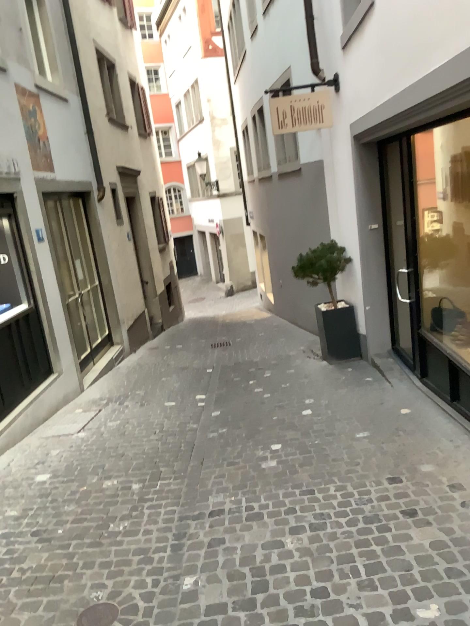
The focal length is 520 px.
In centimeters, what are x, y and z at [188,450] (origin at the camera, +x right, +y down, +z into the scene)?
(-38, 112, 423)

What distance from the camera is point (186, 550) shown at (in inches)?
109

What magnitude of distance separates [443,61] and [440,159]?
6.13 feet

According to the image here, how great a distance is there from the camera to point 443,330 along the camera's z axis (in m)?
4.62

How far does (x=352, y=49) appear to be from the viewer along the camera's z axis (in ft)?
15.9

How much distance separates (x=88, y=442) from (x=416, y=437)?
9.15 ft

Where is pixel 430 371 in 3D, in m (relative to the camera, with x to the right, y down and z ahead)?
(1.74, 0.54, 4.68)

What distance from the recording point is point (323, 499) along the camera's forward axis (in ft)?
10.1

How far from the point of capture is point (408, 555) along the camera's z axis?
2438 mm

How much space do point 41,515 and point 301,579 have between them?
1826 mm

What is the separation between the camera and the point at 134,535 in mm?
2996

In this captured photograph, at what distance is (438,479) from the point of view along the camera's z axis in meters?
3.10

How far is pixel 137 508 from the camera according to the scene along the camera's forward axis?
131 inches

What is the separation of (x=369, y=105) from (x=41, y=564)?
4212 mm

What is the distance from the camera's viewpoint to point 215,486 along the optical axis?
3477 mm

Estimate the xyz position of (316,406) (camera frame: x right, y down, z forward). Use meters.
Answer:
(0.74, 0.88, 4.86)

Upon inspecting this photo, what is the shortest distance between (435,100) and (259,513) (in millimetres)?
2747

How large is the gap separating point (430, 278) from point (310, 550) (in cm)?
304
